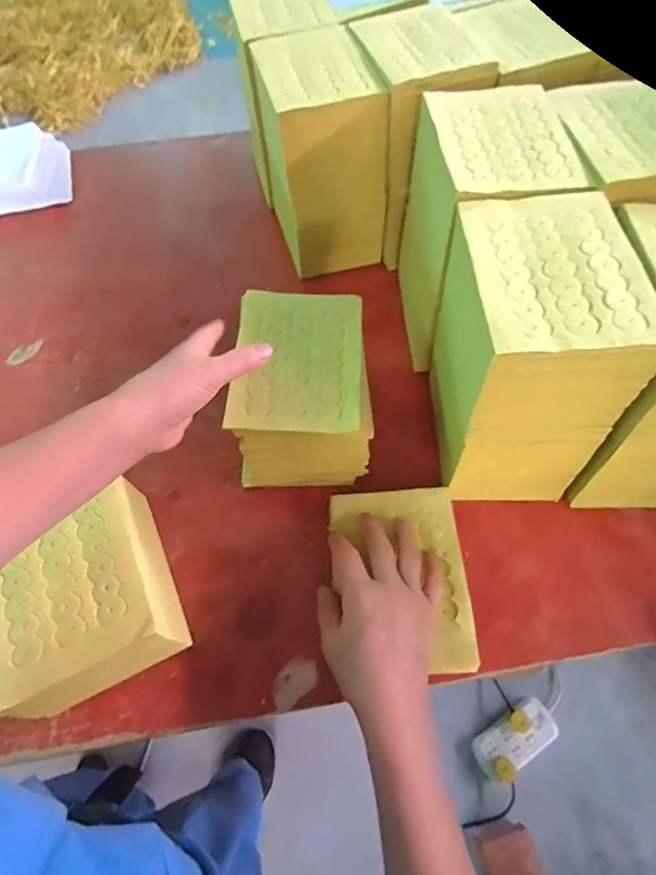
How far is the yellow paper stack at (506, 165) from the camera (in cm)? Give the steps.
Edges: (466, 91), (425, 372)
Actual span ~ 31.3 cm
Apparent span = sqrt((466 - 425)**2 + (372 - 91)**2) = 284 px
Focal length ~ 460 px
Depth = focal length * actual span / apparent span = 460 * 31.3 / 284 = 50.7 cm
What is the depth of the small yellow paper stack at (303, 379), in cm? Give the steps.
Edges: (298, 294), (298, 487)
Actual span ~ 19.6 cm
Apparent span = 487 - 294 = 193 px
Depth = focal length * actual span / apparent span = 460 * 19.6 / 193 = 46.7 cm
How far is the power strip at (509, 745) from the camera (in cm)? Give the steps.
Edges: (480, 769), (551, 713)
Actual span ~ 21.8 cm
Apparent span = sqrt((551 - 480)**2 + (769 - 713)**2) = 90 px
Depth = focal length * actual span / apparent span = 460 * 21.8 / 90 = 111.4 cm
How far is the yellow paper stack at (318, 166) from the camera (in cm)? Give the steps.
Edges: (313, 29), (351, 269)
Actual span ~ 31.0 cm
Apparent span = sqrt((351 - 313)**2 + (269 - 29)**2) = 243 px
Depth = focal length * actual span / apparent span = 460 * 31.0 / 243 = 58.7 cm
